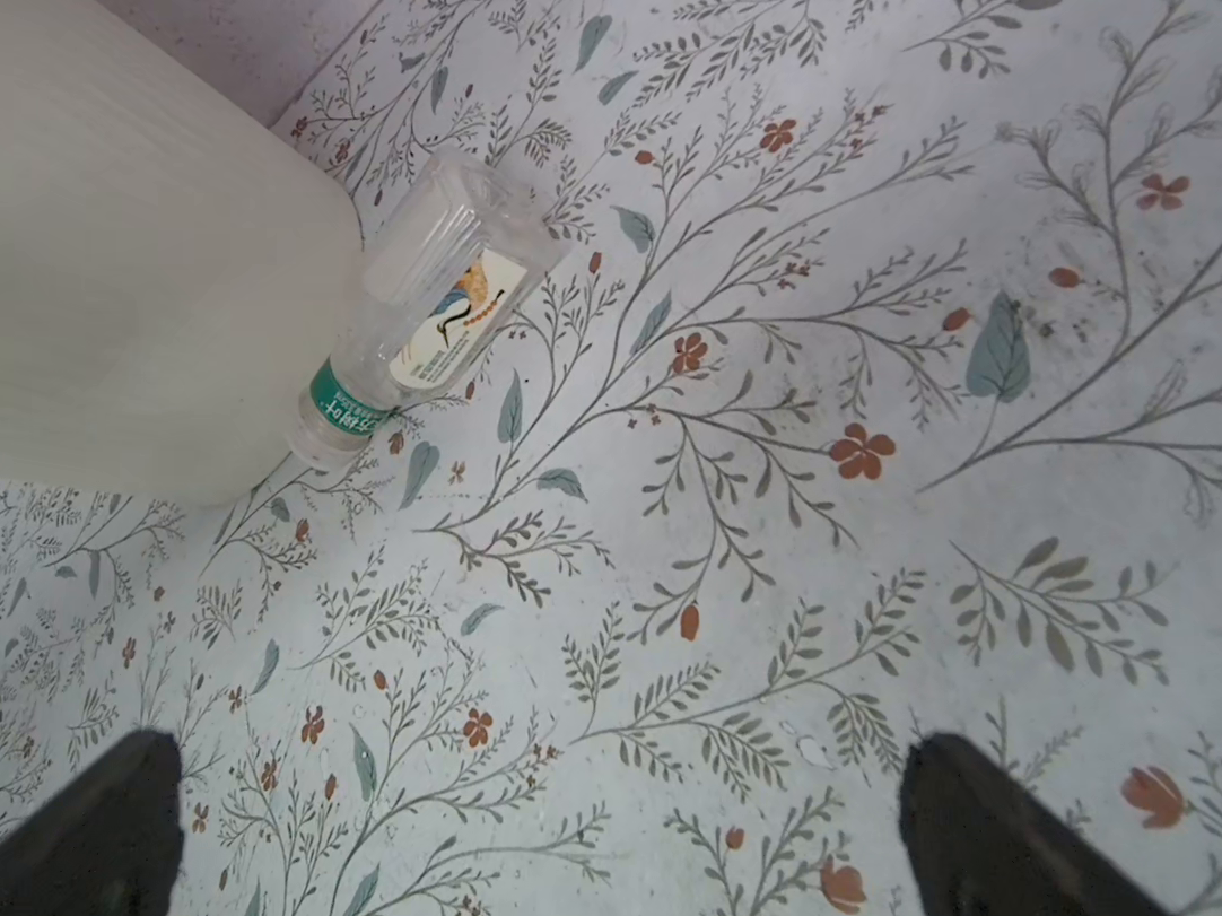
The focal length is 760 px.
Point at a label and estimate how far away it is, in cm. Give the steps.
Position in the image: (438, 347)
Opposite edges: (404, 386), (510, 260)
Size in the image = sqrt((510 - 404)^2 + (386 - 260)^2) = 165 px
True size: about 7.4 cm
Distance from the camera = focal length * true size / size in the image = 760 * 7.4 / 165 = 34.1 cm
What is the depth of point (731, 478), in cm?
27.2
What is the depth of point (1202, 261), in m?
0.208
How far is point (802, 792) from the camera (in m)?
0.226
